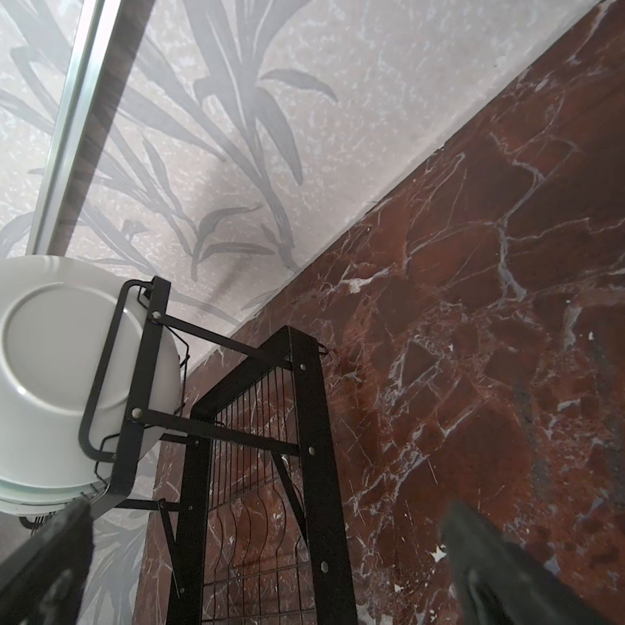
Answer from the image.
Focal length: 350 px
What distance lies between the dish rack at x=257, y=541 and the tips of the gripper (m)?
0.447 meters.
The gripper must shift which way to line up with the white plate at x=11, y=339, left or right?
Left.
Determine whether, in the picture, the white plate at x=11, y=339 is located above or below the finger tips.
Above.
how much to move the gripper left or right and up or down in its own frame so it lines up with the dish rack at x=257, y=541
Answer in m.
Left: 0.012 meters, then down: 0.380 meters.
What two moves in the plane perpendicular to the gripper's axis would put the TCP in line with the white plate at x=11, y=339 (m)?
Left: 0.190 meters, then down: 0.044 meters.
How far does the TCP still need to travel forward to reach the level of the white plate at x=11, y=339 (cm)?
16.1 centimeters.
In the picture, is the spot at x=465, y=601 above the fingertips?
No.
